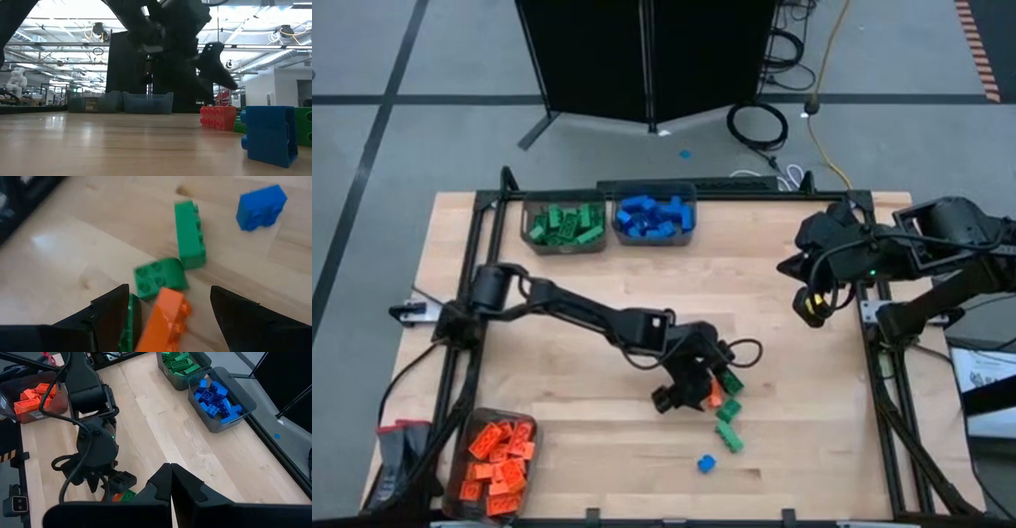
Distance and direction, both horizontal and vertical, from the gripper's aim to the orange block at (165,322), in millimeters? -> 4 left / 24 down
